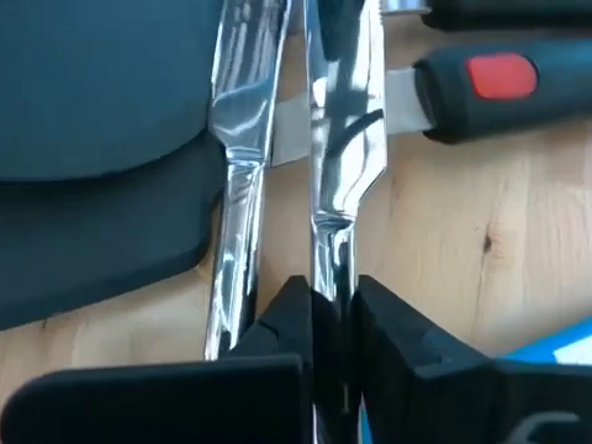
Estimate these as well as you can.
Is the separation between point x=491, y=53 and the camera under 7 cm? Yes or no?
No.
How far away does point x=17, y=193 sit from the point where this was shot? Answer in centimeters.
10.9
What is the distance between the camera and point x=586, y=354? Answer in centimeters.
10.8
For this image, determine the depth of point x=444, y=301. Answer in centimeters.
12.3
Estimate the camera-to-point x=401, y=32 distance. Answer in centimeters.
13.5
